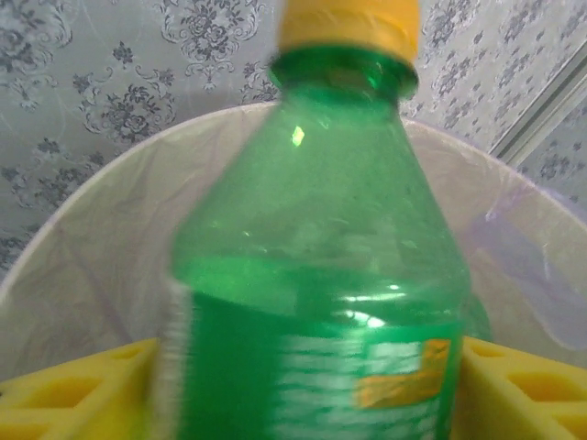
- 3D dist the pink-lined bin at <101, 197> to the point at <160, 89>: 14 centimetres
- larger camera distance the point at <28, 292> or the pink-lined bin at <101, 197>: the pink-lined bin at <101, 197>
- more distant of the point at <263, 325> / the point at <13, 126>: the point at <13, 126>
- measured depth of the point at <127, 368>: 7 centimetres
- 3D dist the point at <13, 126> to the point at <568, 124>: 70 centimetres
